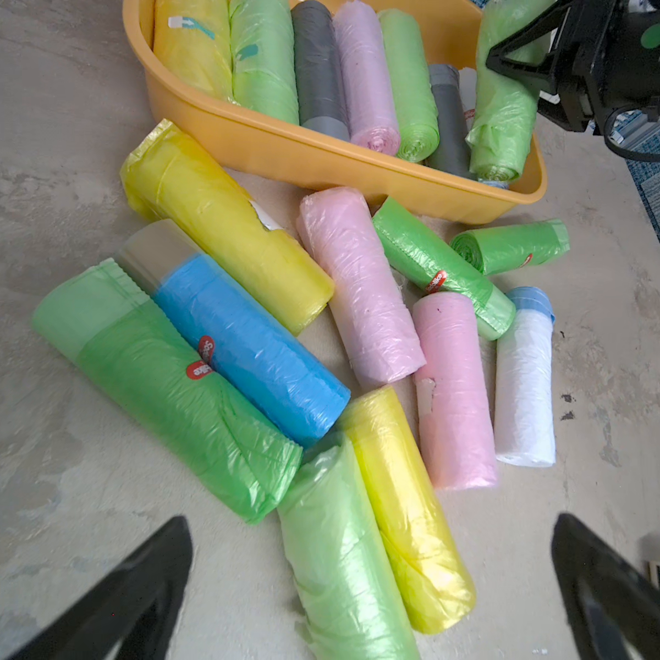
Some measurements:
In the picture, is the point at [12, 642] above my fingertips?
No.
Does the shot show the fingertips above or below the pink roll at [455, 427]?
In the shot, the fingertips are below the pink roll at [455, 427].
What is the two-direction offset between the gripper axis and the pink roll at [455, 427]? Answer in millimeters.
Go 55 millimeters right and 86 millimeters down.
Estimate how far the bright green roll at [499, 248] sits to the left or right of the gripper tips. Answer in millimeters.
115 millimeters right, roughly.
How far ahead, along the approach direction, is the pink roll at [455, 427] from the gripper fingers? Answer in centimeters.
It's 13.0 centimeters.
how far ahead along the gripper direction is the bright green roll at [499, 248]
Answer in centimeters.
26.6 centimeters or so.
